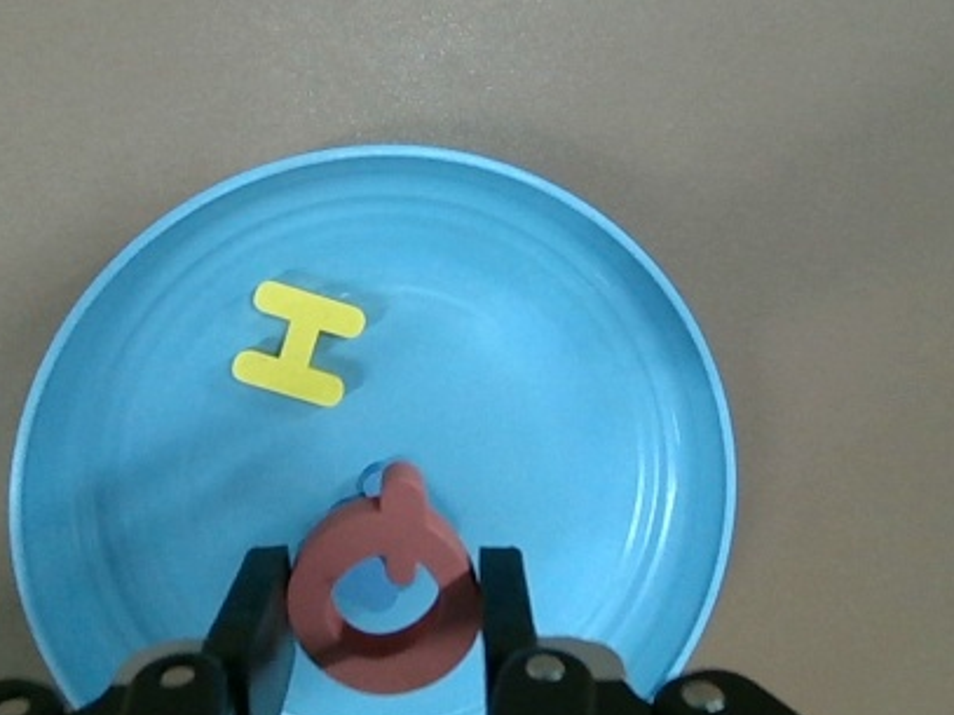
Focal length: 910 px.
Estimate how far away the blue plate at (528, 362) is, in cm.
24.4
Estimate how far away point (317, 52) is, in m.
0.259
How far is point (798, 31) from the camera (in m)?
0.274
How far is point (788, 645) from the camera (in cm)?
29.3
